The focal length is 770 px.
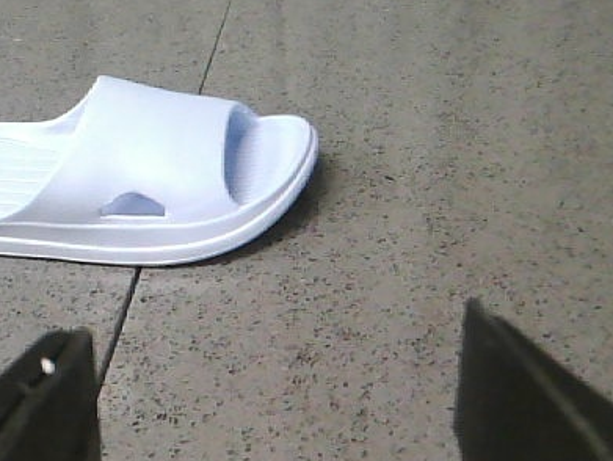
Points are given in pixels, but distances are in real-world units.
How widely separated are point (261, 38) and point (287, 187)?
0.698 feet

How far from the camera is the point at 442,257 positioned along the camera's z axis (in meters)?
0.382

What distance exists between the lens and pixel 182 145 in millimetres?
382

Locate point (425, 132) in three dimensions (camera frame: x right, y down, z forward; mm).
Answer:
(71, -59, 464)

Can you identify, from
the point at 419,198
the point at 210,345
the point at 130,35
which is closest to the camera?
the point at 210,345

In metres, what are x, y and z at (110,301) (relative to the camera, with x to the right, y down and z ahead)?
(-0.093, 0.034, 0.364)

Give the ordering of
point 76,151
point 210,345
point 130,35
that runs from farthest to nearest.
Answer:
1. point 130,35
2. point 76,151
3. point 210,345

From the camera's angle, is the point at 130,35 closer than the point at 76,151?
No

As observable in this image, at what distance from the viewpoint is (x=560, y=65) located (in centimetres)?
51.8

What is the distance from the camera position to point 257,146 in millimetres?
415

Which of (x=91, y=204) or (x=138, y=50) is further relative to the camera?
(x=138, y=50)

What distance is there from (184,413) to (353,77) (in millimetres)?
276

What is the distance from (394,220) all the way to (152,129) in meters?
0.132

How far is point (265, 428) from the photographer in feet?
1.022

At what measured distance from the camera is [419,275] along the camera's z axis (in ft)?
1.224

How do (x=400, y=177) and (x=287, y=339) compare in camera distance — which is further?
(x=400, y=177)

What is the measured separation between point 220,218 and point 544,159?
0.191 metres

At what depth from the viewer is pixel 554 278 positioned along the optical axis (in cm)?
37.0

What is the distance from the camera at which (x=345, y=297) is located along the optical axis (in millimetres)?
364

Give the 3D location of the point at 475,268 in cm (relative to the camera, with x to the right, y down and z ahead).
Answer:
(8.0, 1.8, 37.6)

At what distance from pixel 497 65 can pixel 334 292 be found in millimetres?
238

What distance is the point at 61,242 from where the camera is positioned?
376 millimetres

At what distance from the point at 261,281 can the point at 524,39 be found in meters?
0.293
